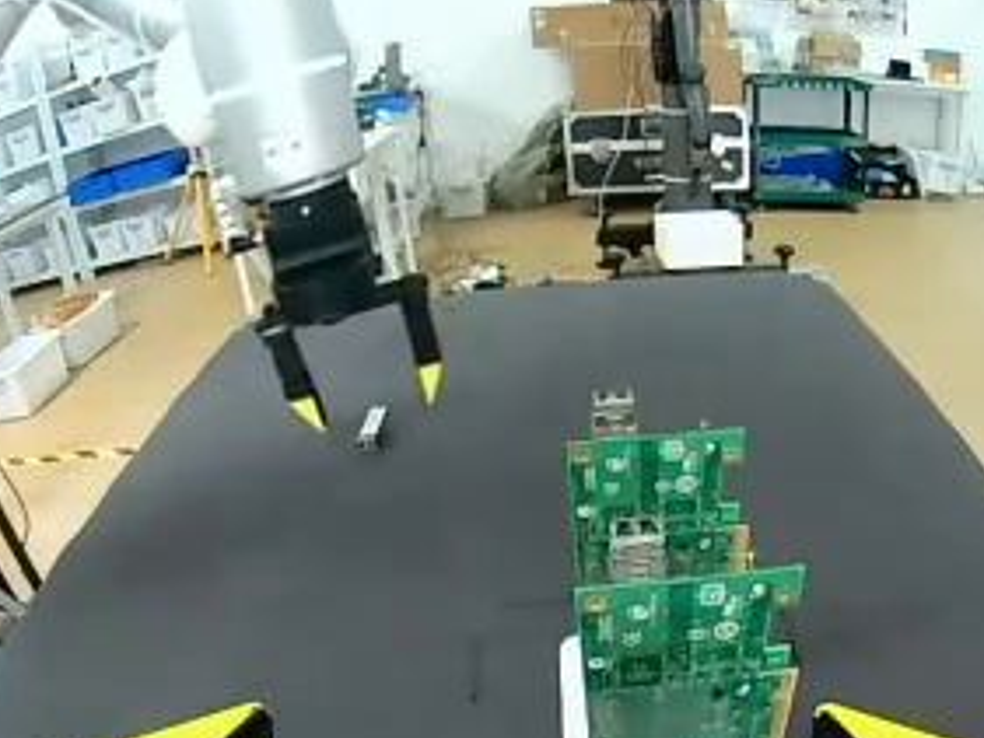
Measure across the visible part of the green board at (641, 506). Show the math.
Actual span: about 5.9 cm
Opposite edges: (573, 510), (730, 503)
Apparent span = sqrt((730 - 573)^2 + (510 - 503)^2) = 157 px
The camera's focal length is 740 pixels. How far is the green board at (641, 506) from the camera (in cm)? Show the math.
Depth = focal length * actual span / apparent span = 740 * 5.9 / 157 = 27.8 cm
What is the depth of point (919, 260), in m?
2.944
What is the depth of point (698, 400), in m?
0.575
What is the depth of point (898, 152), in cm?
379.2
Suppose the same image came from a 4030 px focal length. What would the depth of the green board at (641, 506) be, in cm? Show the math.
Depth = focal length * actual span / apparent span = 4030 * 5.9 / 157 = 151.4 cm
